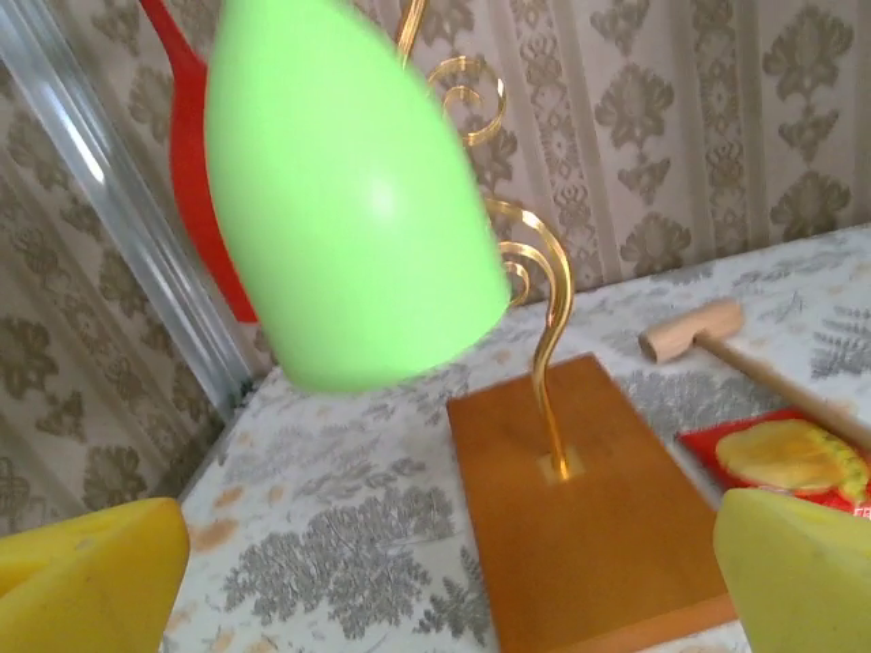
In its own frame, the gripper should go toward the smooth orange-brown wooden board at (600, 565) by 0.075 m right and 0.141 m down.
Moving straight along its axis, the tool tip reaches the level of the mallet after 0.279 m.
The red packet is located 0.249 m from the end effector's fingertips.
